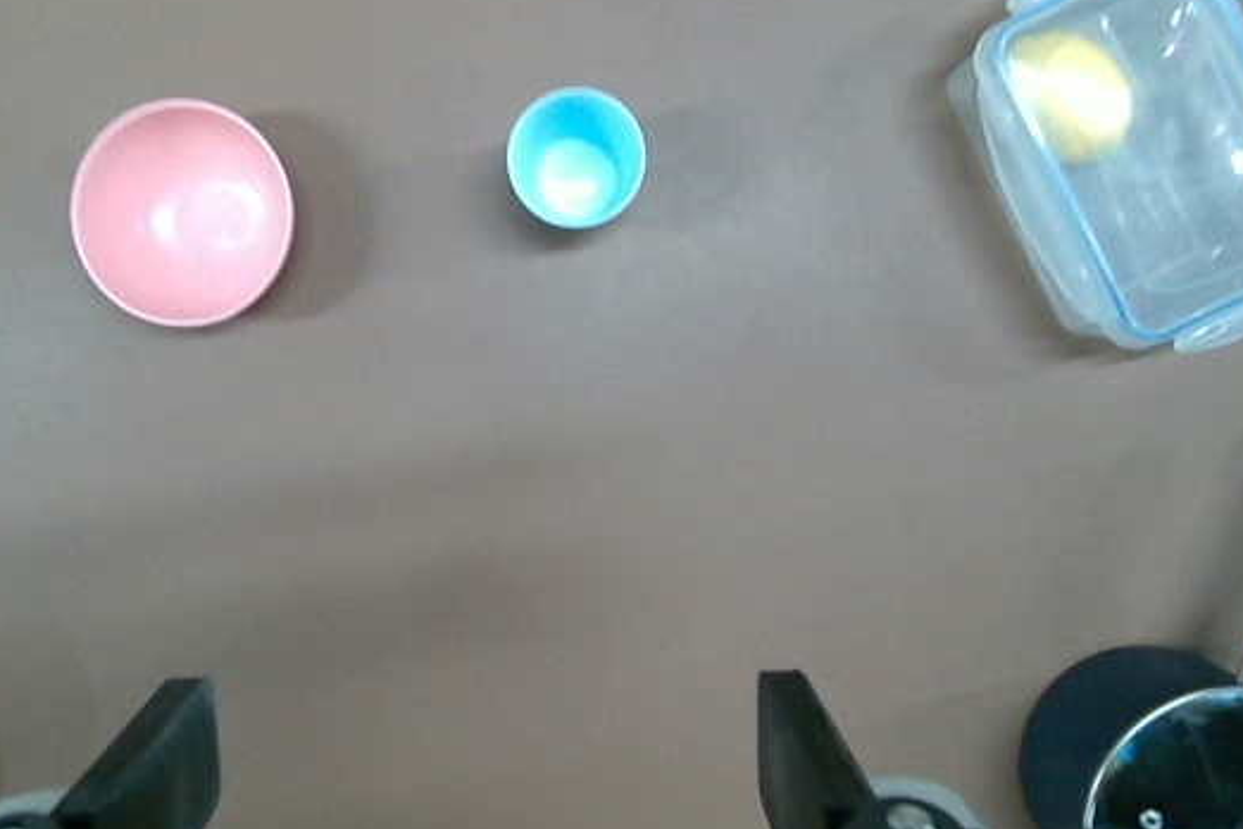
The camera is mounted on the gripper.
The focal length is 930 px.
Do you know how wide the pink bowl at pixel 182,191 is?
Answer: The pink bowl at pixel 182,191: about 13.2 cm.
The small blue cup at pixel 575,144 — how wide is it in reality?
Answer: About 8.0 cm, judging by the image.
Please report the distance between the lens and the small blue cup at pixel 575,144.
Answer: The camera is 58.4 cm from the small blue cup at pixel 575,144.
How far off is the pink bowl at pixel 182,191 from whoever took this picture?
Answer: Roughly 58.3 cm from the viewpoint.
